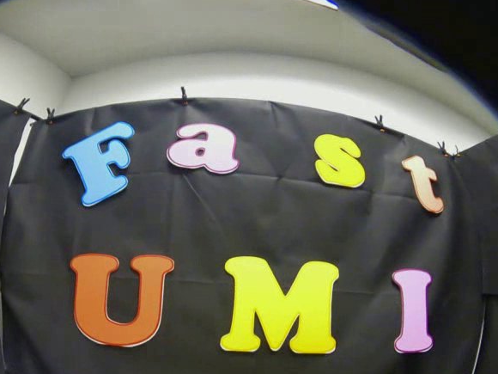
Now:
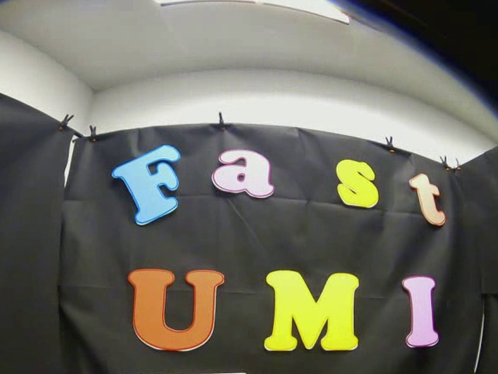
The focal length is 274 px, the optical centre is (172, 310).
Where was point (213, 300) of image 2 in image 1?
[161, 289]
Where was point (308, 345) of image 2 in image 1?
[274, 346]
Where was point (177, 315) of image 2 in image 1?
[120, 306]
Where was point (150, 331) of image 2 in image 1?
[92, 323]
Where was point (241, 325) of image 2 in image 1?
[195, 319]
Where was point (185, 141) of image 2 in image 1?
[143, 117]
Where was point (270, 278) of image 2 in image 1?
[230, 265]
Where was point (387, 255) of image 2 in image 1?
[375, 243]
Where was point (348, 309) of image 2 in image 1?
[324, 305]
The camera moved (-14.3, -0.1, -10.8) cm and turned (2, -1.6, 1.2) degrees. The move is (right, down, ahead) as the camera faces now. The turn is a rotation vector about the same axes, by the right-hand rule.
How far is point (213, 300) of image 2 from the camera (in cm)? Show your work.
Match in image 1: (161, 289)
Lens distortion: small
With the camera's turn undone = (161, 289) rotated by (-2, 1.6, -1.2) degrees = (168, 299)
Shift in x = 168 − 213 = -45 px
Pixels from centre = 168 − 172 = -4 px
Depth = (focal length × move right − pixels from centre × move ahead) / shift = (274 × (-14.3) − (-4) × (-10.8)) / (-45) = (-3918.2 − 43.2) / (-45) = -3961.4 / (-45) = 88.0 cm
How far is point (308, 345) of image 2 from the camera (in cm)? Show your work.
Match in image 1: (274, 346)
Lens distortion: too large to triangulate
Depth ≈ 82.8 cm
